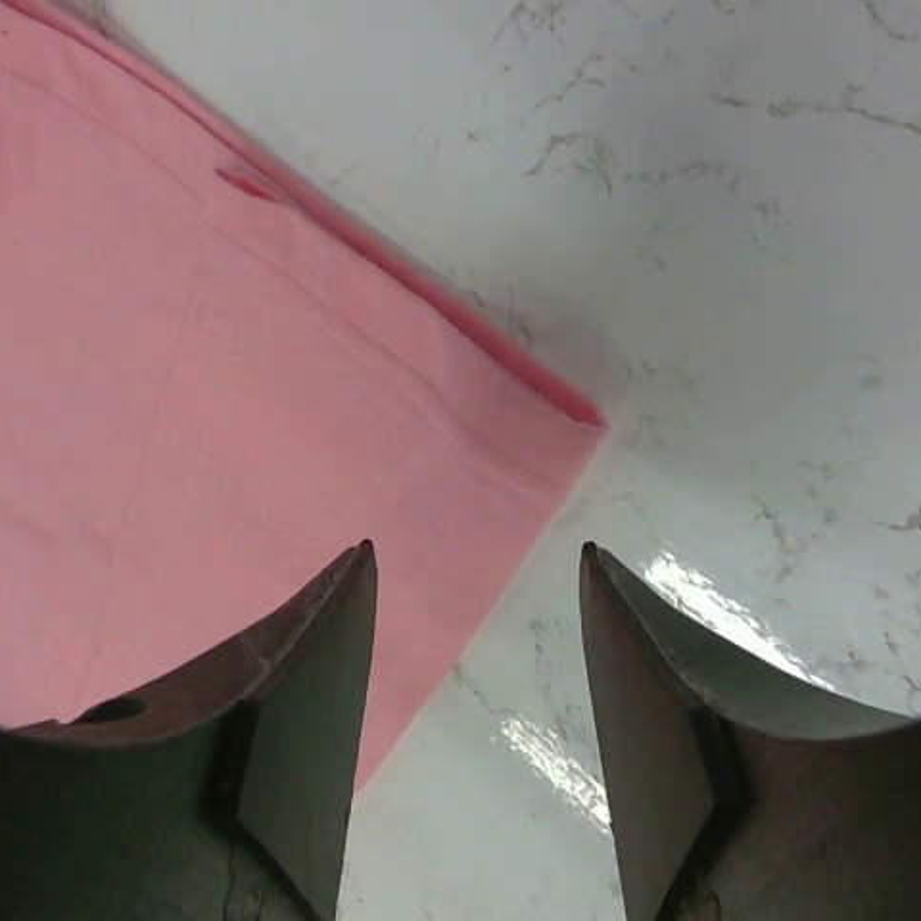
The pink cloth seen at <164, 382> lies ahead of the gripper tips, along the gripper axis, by 9 cm.
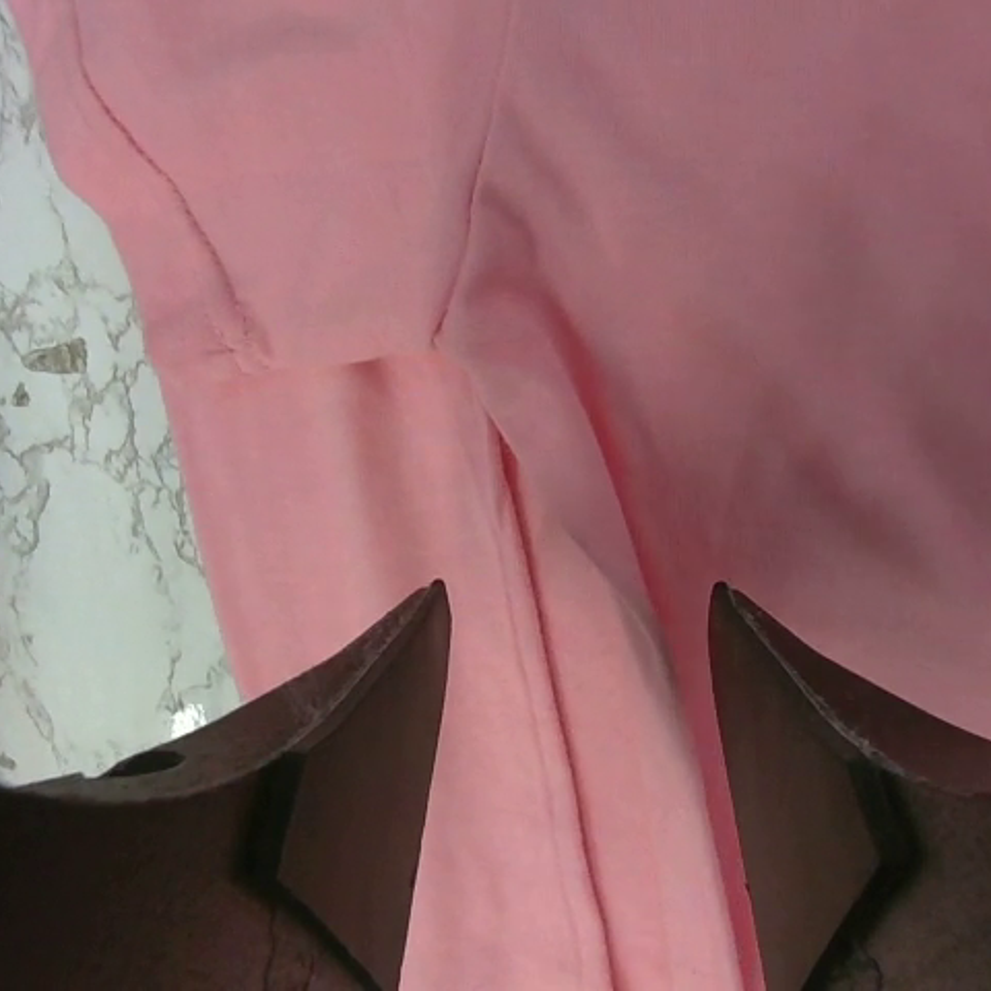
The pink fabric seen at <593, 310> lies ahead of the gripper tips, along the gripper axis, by 4 cm.
